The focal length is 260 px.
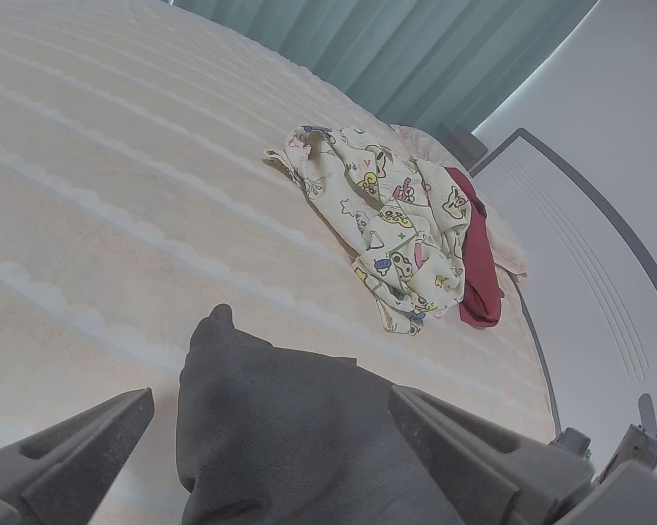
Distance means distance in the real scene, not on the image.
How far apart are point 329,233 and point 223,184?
0.427 ft

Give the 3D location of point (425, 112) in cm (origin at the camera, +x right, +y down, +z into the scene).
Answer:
(60.0, -86.8, 141.0)

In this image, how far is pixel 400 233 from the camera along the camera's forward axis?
11.82 inches

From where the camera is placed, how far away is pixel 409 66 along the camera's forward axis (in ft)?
3.895

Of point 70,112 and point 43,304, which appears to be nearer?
point 43,304

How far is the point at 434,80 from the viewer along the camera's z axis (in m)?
1.250

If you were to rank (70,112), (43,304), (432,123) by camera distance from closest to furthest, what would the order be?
(43,304) < (70,112) < (432,123)

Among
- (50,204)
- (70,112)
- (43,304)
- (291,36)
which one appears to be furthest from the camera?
(291,36)

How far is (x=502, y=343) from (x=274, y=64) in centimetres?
99.8

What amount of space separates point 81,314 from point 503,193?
53.15 inches

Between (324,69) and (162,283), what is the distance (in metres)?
1.455

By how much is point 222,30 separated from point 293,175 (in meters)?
0.919

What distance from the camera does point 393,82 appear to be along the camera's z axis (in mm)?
1254

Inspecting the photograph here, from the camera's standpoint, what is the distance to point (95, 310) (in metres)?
0.113

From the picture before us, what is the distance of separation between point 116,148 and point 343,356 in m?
0.284

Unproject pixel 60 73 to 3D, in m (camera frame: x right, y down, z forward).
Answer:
(-0.325, -0.257, 0.172)

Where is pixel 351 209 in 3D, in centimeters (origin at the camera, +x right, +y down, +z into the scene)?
(2.7, -6.0, 30.0)

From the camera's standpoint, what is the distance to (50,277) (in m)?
0.100

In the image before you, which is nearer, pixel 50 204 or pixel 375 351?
pixel 50 204

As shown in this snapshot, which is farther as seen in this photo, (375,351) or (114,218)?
(375,351)

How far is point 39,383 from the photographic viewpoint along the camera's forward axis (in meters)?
0.072

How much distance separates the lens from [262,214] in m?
0.253

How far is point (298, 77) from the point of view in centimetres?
74.7
